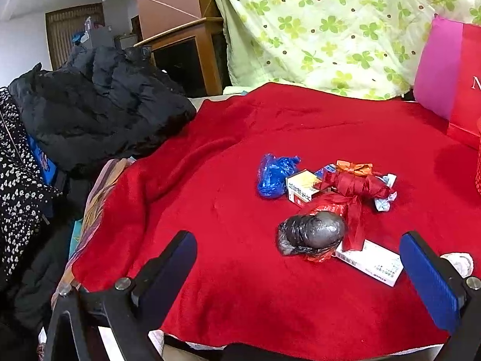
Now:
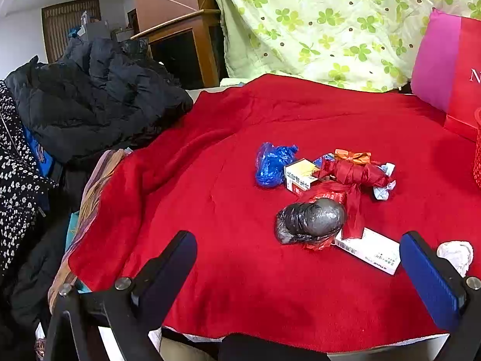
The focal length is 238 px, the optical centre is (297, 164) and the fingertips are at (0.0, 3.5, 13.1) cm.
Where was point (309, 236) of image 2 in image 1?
[310, 248]
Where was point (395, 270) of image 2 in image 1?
[395, 281]
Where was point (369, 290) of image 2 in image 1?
[369, 301]
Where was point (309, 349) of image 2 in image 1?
[310, 360]
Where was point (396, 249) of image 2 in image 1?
[397, 260]
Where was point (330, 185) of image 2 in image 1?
[331, 197]
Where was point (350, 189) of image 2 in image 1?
[351, 200]
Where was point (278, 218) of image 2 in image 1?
[280, 229]
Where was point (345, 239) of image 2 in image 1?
[345, 251]
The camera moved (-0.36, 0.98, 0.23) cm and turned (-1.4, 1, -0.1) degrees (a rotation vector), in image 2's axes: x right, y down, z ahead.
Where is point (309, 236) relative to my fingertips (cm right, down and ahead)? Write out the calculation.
Same point in image 1: (310, 248)
Lens distortion: small
Without the rotation = (310, 248) rotated by (1.4, -1, 0.1) degrees = (306, 241)
Shift in y = 241 - 236 = 5 px, too small to triangulate
Estimated depth: about 31.6 cm
Right of the camera: about 1.7 cm
Down from the camera: about 9.9 cm
From the fingertips = (right, down, depth) - fingertips = (1.7, 9.9, 31.6) - (0.0, 3.5, 13.1) = (1.7, 6.4, 18.5) cm
Between the fingers? no
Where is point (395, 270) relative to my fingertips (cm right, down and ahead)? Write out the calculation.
Same point in image 1: (395, 281)
Lens distortion: too large to triangulate
Estimated depth: about 28.2 cm
Right of the camera: about 13.4 cm
Down from the camera: about 14.5 cm
From the fingertips = (right, down, depth) - fingertips = (13.4, 14.5, 28.2) - (0.0, 3.5, 13.1) = (13.4, 11.0, 15.1) cm
Between the fingers? no
